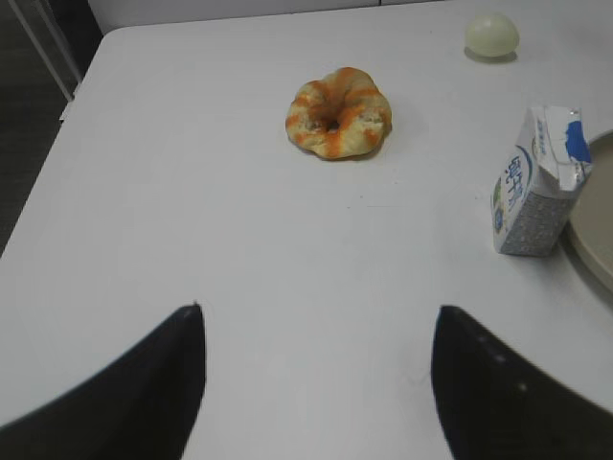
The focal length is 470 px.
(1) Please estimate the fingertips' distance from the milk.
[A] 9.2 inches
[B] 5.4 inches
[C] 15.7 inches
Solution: A
